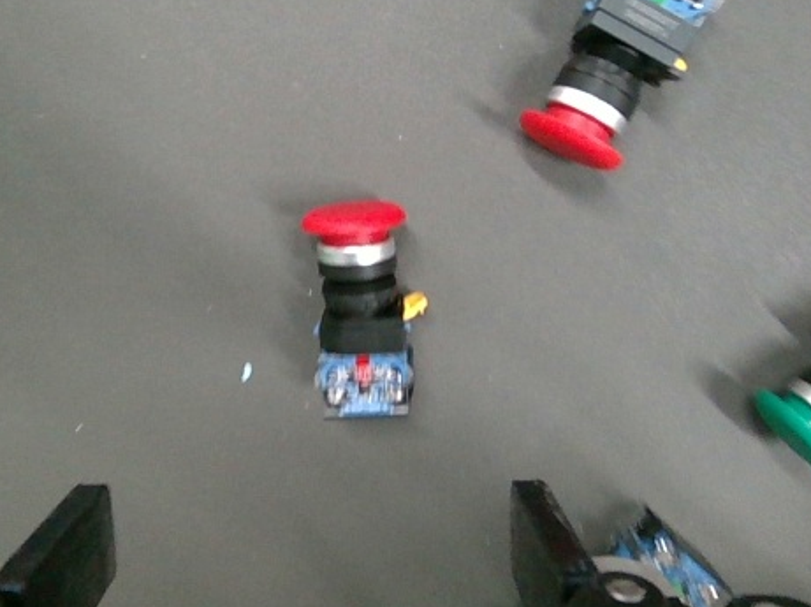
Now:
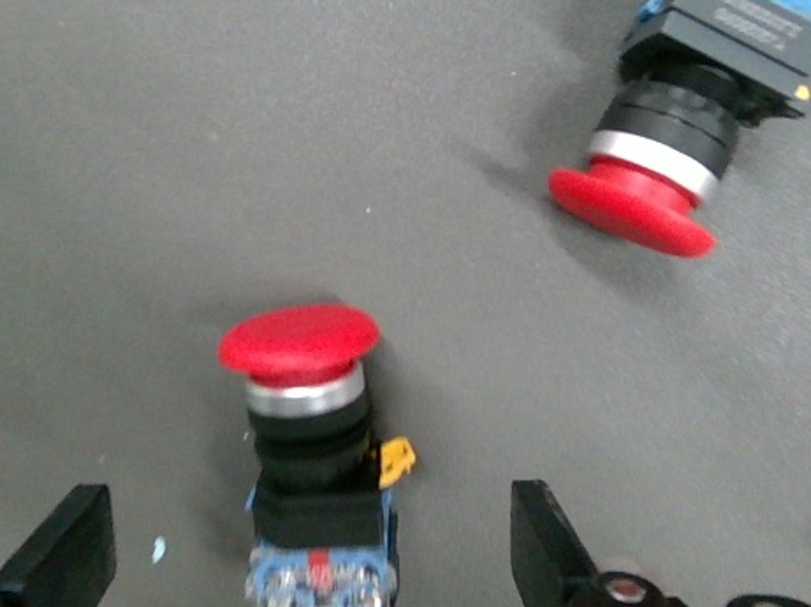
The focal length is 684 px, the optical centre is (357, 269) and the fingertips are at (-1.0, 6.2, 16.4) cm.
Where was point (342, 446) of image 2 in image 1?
[380, 288]
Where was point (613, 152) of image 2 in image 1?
[561, 99]
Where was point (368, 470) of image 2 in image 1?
[396, 306]
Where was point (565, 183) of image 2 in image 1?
[531, 120]
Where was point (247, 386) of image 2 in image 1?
[318, 246]
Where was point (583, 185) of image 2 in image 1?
[542, 122]
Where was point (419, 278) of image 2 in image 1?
[433, 184]
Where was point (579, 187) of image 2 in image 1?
[540, 123]
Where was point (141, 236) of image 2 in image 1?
[243, 153]
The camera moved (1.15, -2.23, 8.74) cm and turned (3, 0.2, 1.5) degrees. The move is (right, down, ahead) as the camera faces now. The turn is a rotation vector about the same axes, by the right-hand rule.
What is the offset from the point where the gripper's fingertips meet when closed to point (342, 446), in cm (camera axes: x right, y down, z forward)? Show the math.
Match in image 1: (380, 288)
Lens distortion: small
With the camera's turn undone = (380, 288) rotated by (-3, -0.2, -1.5) degrees = (379, 323)
Parallax in y = 323 - 446 = -123 px
Pixels from centre = 323 - 269 = 54 px
Depth = (focal length * move down - pixels from centre * move ahead) / parallax = (684 * (-2.23) - 54 * 8.74) / (-123) = (-1525.32 - 471.96) / (-123) = -1997.28 / (-123) = 16.2 cm
Right of the camera = (x - centre x) * depth / focal length = (342 - 357) * 16.2 / 684 = -0.4 cm
Down from the camera = (y - centre y) * depth / focal length = (446 - 269) * 16.2 / 684 = 4.2 cm
Offset = (right, down, depth) - fingertips = (-0.4, 4.2, 16.2) - (-1.0, 6.2, 16.4) = (0.6, -2.0, -0.2) cm
Is that point where the fingertips would close? no
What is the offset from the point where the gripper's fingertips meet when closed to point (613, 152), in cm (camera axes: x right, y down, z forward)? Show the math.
Match in image 1: (561, 99)
Lens distortion: small
With the camera's turn undone = (561, 99) rotated by (-3, -0.2, -1.5) degrees = (552, 132)
Parallax in x = 552 - 613 = -61 px
Pixels from centre = 552 - 357 = 195 px
Depth = (focal length * move right - pixels from centre * move ahead) / parallax = (684 * 1.15 - 195 * 8.74) / (-61) = (786.6 - 1704.3) / (-61) = -917.7 / (-61) = 15.0 cm
Right of the camera = (x - centre x) * depth / focal length = (613 - 357) * 15.0 / 684 = 5.6 cm
Down from the camera = (y - centre y) * depth / focal length = (152 - 269) * 15.0 / 684 = -2.6 cm
Offset = (right, down, depth) - fingertips = (5.6, -2.6, 15.0) - (-1.0, 6.2, 16.4) = (6.6, -8.8, -1.4) cm
Is that point where the fingertips would close? no
